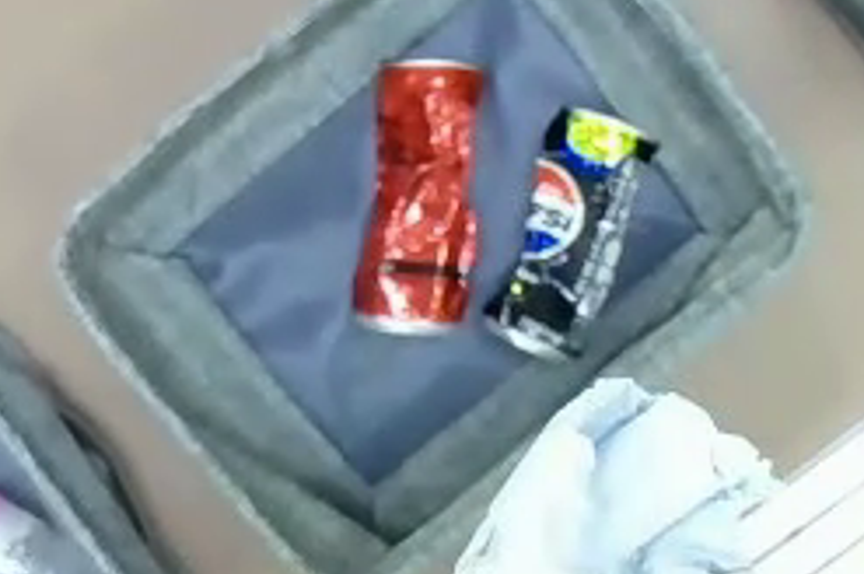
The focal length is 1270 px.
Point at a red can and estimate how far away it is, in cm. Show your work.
Pixel: (411, 288)
Opposite edges: (406, 335), (439, 60)
Size in the image = √((439 - 406)² + (335 - 60)²) = 277 px
Physical size ≈ 12.5 cm
Distance from the camera = focal length × physical size / size in the image = 1270 × 12.5 / 277 = 57.3 cm
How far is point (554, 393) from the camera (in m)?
0.619
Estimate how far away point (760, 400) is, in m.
0.624
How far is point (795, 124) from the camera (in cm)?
60.1
